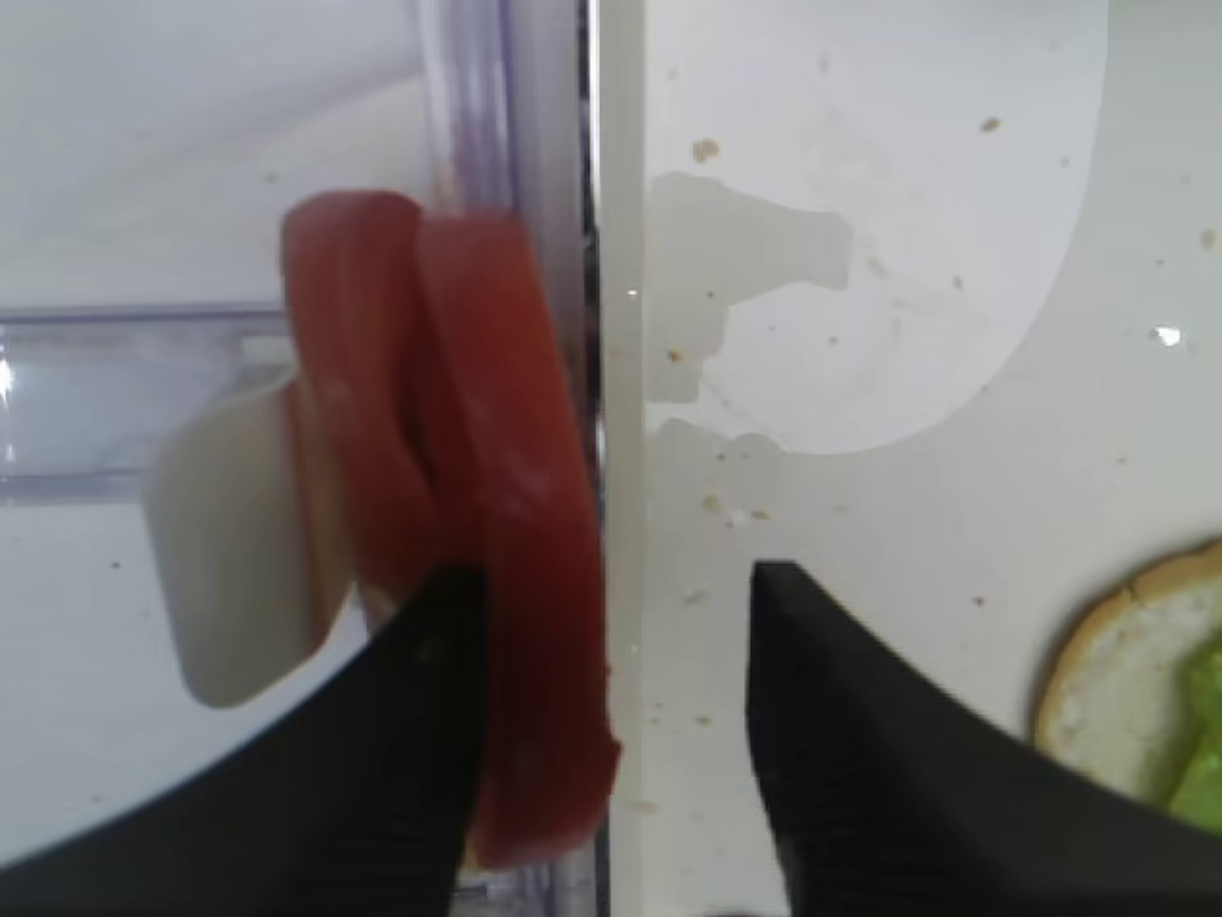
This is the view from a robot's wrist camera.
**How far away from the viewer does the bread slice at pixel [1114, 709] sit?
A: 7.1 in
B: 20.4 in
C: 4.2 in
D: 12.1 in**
A

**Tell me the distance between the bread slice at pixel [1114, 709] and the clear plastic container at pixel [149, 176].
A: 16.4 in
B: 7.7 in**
B

